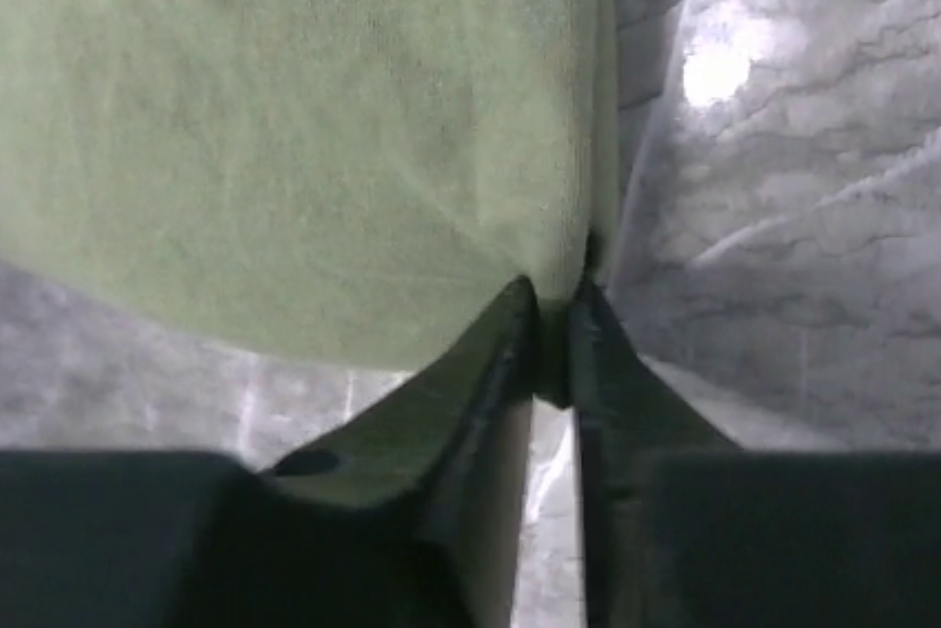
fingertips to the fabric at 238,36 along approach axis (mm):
41
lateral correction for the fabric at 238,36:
left
